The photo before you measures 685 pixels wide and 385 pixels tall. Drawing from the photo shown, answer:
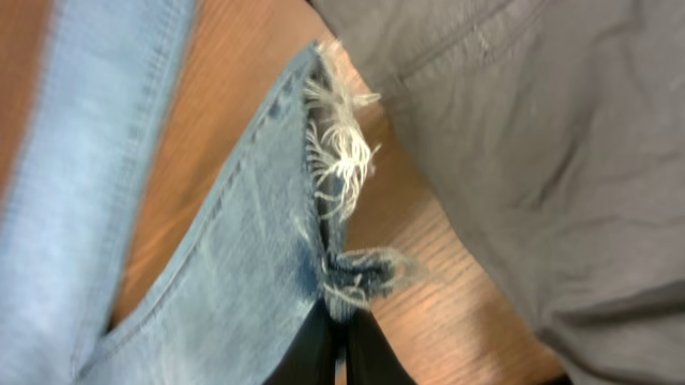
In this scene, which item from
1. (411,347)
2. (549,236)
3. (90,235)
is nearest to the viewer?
(549,236)

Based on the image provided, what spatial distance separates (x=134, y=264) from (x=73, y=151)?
15.7cm

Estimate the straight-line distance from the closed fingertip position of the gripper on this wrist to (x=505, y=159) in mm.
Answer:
226

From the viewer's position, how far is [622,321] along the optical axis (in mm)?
280

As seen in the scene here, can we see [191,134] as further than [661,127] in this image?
Yes

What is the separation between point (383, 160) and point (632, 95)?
183 mm

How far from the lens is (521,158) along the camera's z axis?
0.27m

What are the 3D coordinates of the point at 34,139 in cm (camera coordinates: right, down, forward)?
(-38.4, -6.5, 43.3)

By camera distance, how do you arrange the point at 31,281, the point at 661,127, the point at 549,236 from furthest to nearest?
the point at 31,281 → the point at 549,236 → the point at 661,127

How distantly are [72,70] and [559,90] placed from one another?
485 millimetres

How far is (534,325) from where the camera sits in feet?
1.02

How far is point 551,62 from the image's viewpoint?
241mm

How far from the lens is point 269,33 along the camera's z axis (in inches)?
12.48

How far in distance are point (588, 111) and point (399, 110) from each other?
134 millimetres

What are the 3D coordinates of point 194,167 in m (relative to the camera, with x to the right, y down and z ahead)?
(-0.158, -0.026, 0.378)

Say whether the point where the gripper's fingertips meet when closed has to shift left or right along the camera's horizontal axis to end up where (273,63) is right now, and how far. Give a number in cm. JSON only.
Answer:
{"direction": "left", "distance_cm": 6.1}

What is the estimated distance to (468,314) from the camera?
333 millimetres

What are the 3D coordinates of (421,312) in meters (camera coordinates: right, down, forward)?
(0.082, 0.122, 0.347)

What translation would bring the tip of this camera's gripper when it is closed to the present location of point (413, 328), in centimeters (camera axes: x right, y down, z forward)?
(7.6, 10.6, 25.9)

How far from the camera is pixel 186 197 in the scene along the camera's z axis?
39.1 cm

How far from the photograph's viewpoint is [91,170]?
0.42m

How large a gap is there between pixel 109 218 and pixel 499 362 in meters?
0.47

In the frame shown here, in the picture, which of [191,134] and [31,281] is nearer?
[191,134]

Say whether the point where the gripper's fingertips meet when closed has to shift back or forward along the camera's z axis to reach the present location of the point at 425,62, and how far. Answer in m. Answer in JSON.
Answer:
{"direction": "forward", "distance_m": 0.172}

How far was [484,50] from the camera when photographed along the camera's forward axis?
0.25 metres

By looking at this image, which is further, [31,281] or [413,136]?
[31,281]
